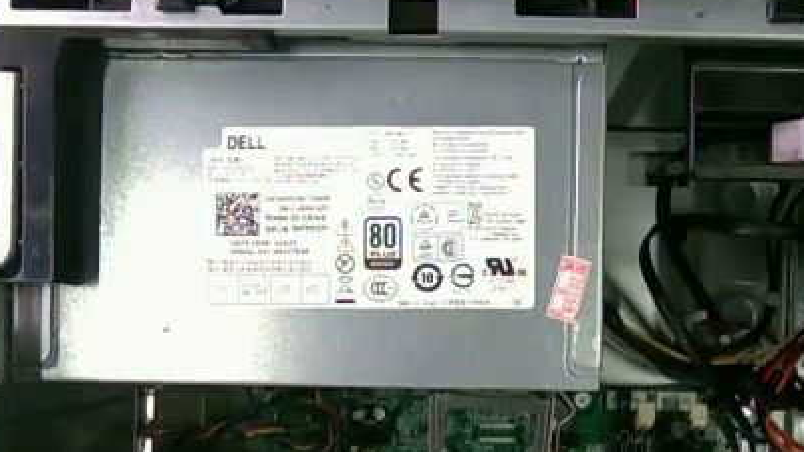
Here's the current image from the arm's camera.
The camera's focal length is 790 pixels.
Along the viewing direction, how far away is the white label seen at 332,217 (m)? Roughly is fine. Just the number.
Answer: 0.18
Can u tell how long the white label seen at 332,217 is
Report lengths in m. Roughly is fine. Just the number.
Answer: 0.08
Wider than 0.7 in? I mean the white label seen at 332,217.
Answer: Yes
